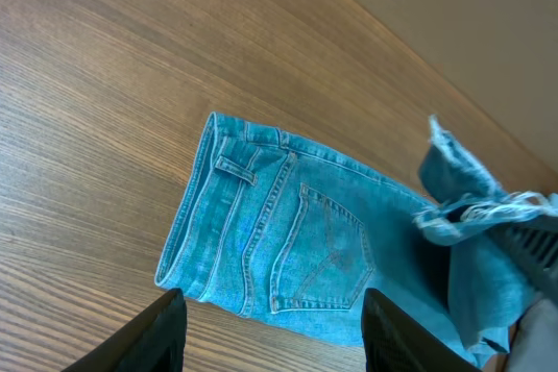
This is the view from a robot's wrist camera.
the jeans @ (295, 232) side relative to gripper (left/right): Right.
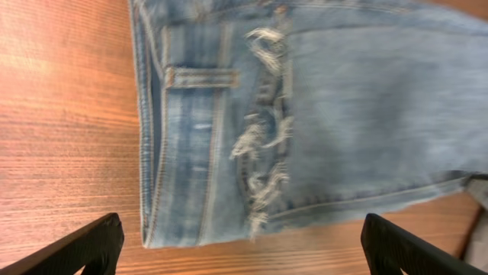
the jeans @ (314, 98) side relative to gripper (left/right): Right.
